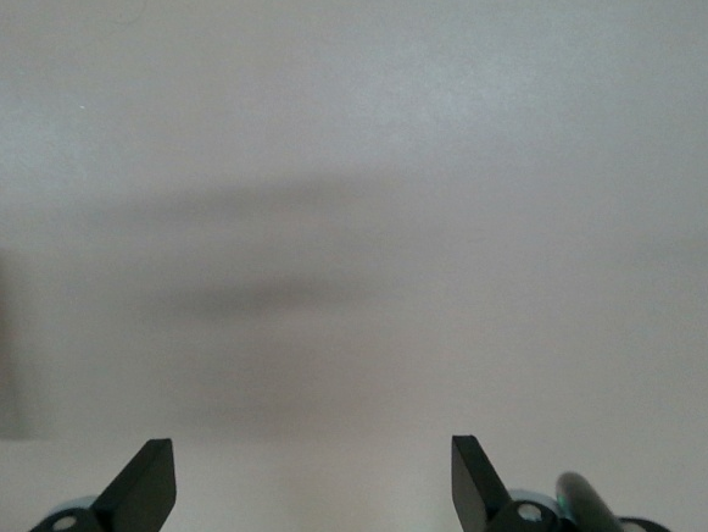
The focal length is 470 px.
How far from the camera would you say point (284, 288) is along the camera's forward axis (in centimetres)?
52.1

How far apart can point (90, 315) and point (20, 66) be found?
10.62 inches

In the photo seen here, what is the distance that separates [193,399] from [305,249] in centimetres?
23.5

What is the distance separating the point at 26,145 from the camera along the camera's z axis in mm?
488

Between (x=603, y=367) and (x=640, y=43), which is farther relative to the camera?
(x=603, y=367)

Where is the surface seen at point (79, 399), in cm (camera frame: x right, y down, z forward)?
(-33.9, 16.5, 56.9)

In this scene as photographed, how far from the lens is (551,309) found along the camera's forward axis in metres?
0.517

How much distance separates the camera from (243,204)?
1.633 feet

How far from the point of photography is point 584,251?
0.499 metres

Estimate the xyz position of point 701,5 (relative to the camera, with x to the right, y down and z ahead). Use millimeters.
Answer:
(314, -236, 435)

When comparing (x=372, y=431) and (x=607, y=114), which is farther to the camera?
(x=372, y=431)

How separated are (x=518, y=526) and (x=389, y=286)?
0.418 meters

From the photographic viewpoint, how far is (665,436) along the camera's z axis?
554mm

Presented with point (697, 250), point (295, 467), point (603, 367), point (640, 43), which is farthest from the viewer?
point (295, 467)

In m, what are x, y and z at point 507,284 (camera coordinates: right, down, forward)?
(0.165, 0.020, 0.512)

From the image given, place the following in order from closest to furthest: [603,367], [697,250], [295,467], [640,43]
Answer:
[640,43], [697,250], [603,367], [295,467]

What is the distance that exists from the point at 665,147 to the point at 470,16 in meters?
0.231

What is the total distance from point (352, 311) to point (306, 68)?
25.6cm

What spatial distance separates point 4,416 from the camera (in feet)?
1.900

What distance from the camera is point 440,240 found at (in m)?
0.501

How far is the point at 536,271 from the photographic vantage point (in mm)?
507

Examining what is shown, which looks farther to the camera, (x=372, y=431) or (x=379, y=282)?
(x=372, y=431)

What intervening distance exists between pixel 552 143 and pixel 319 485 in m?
0.480
